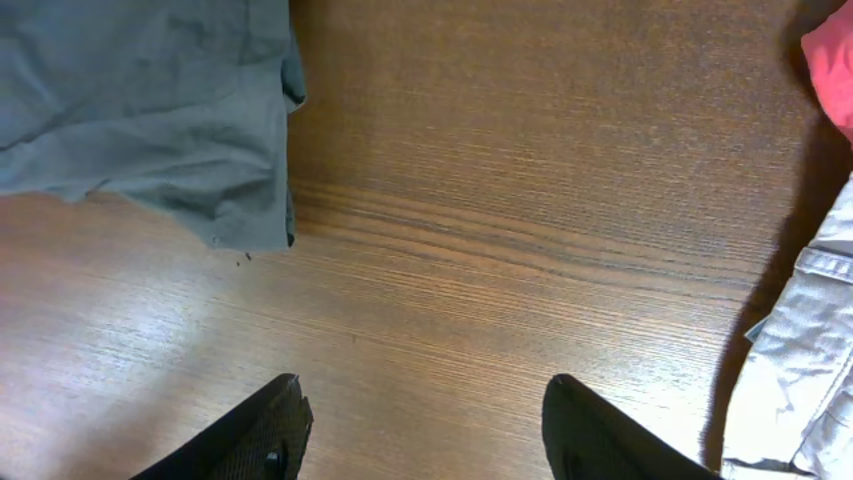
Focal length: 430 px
* **forward reach from fingertips to the grey cloth at <152, 86> (millimeters):** 219
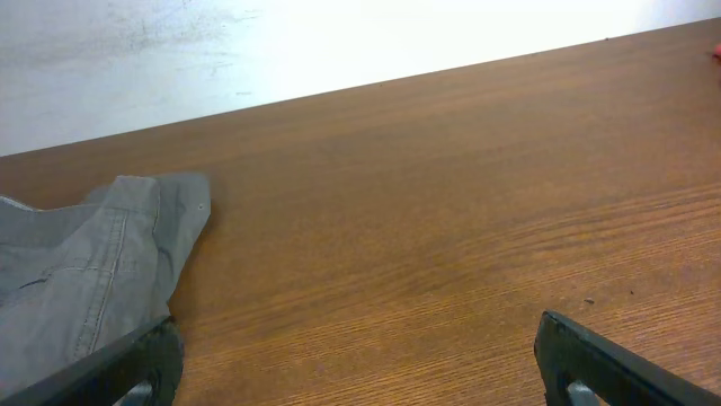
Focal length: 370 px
* **forward reach from fingertips to the grey cloth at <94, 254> (millimeters):** 156
